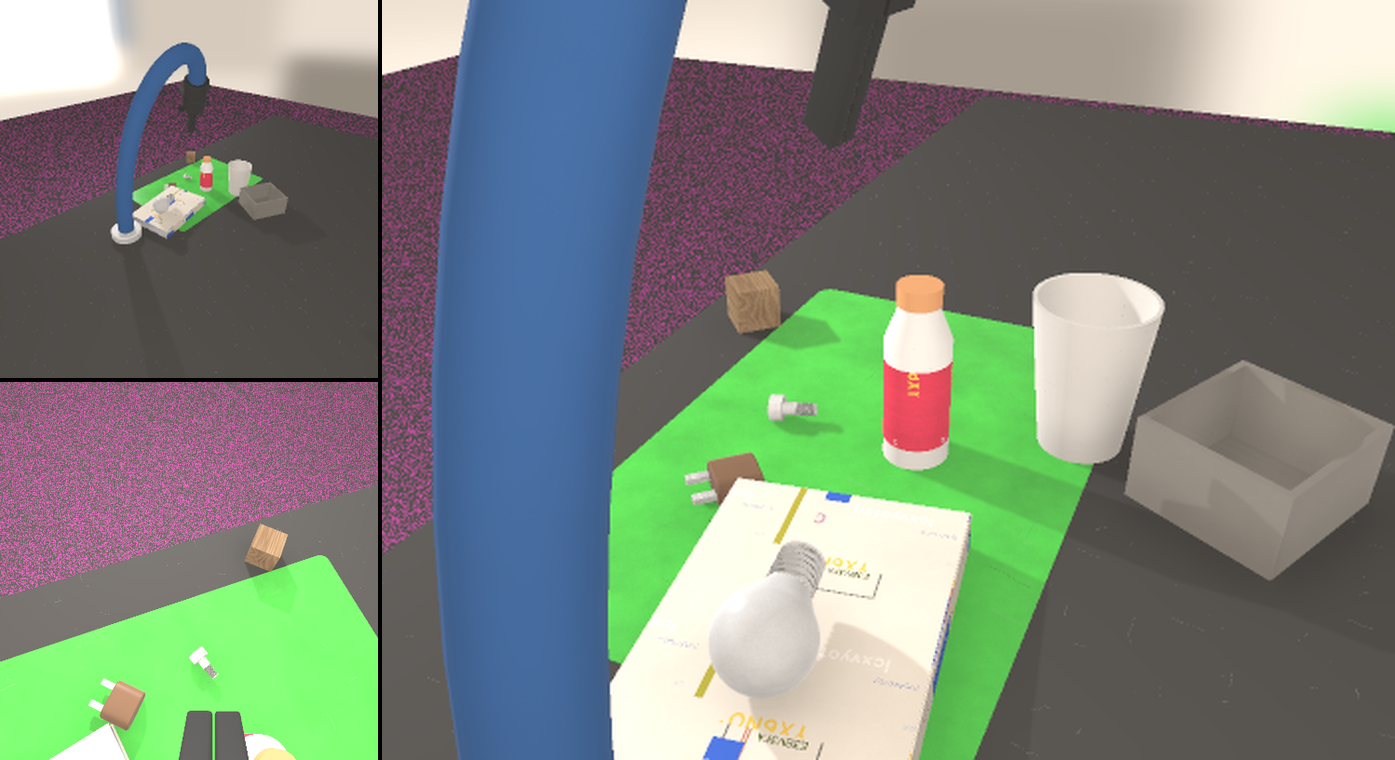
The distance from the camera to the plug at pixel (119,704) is 12.1 inches.
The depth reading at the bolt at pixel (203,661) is 13.2 inches.
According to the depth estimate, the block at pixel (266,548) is 14.9 inches from the camera.
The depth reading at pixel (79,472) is 62.5 inches.
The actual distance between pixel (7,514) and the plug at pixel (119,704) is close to 55.8 inches.
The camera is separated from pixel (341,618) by 15.0 inches.
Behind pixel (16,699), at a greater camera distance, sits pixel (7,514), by 44.4 inches.
